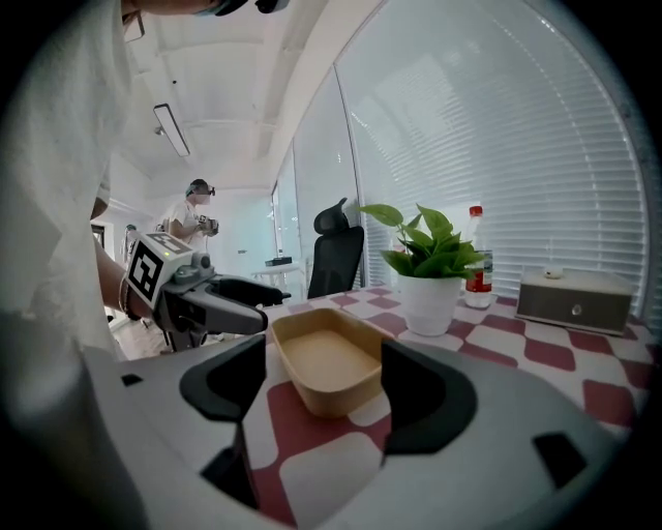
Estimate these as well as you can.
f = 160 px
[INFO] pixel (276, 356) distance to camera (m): 0.216
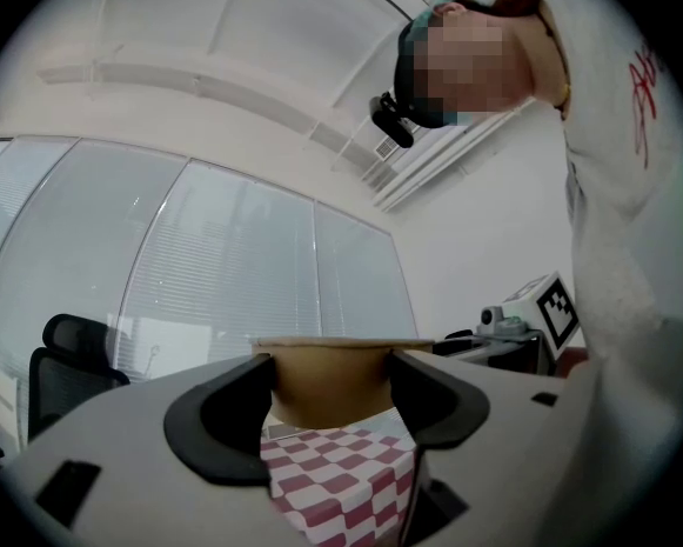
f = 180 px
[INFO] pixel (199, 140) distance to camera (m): 0.988
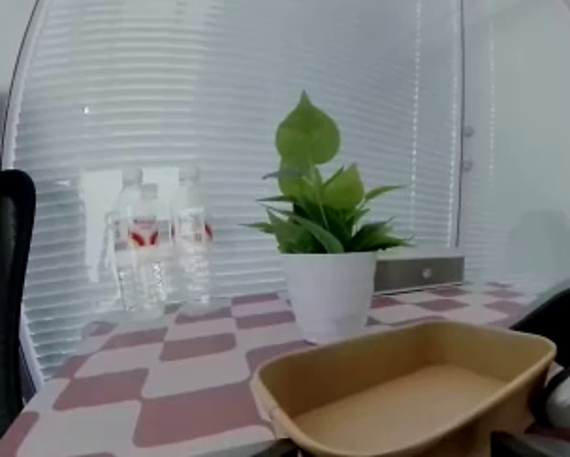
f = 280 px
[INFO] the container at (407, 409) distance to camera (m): 0.109
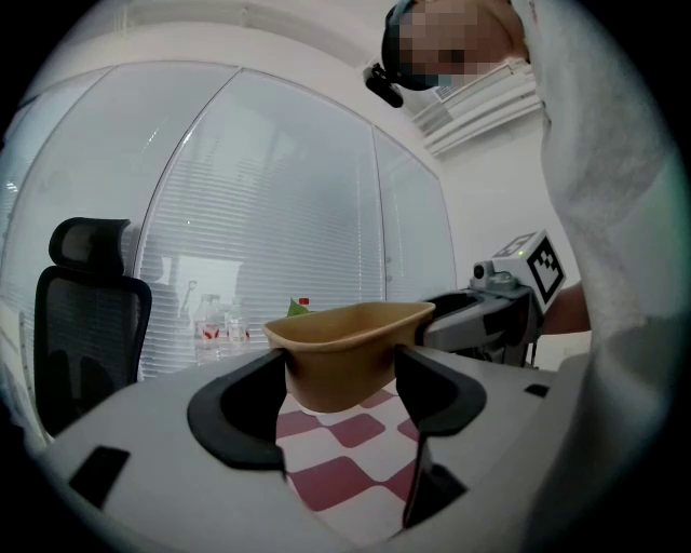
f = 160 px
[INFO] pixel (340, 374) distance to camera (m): 0.081
